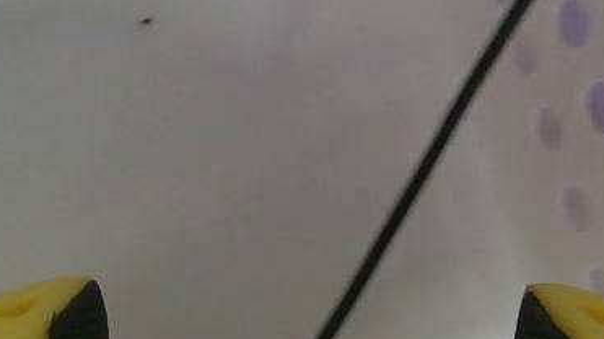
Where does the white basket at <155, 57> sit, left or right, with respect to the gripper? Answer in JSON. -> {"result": "left"}
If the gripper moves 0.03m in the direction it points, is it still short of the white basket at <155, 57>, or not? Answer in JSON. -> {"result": true}
